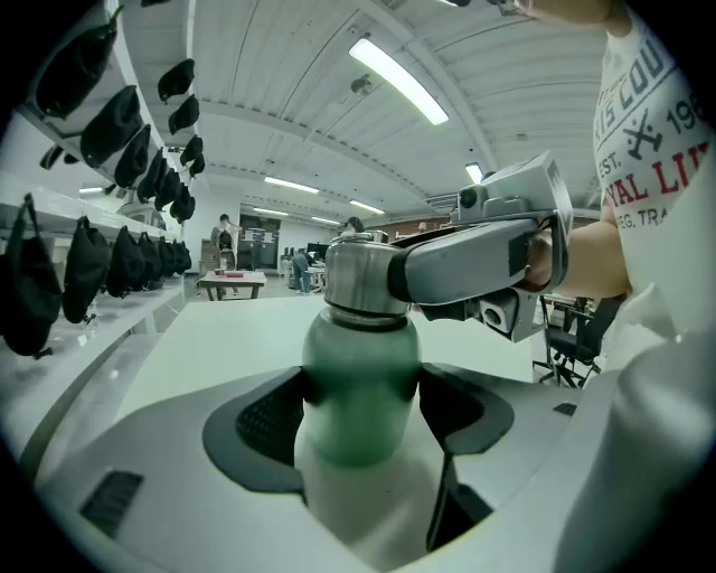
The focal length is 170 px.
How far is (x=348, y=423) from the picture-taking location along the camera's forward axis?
0.088 metres

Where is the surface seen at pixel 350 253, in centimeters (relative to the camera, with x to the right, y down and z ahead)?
(-0.4, -1.5, 8.1)

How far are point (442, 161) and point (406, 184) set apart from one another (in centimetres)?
104.5

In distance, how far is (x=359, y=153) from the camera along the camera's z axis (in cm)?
254.2

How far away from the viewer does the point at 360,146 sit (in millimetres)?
2356

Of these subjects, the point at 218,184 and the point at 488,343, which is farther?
the point at 218,184

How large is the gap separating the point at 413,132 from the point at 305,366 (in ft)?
9.813

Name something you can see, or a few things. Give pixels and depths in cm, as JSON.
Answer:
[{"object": "pale green bottle", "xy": [356, 395], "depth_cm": 8.4}]

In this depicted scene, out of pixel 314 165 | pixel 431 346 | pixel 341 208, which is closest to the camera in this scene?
pixel 431 346

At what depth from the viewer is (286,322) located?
331 mm

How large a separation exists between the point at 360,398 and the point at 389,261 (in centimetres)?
7.7

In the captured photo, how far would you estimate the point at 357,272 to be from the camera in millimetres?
81

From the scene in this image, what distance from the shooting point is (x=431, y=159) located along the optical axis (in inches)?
96.47

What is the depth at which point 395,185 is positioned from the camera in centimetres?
329.8

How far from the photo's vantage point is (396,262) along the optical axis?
6.8 centimetres

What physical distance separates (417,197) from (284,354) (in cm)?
446.7

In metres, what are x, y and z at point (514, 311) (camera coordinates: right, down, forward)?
(0.118, 0.020, 0.102)

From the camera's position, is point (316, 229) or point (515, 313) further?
point (316, 229)
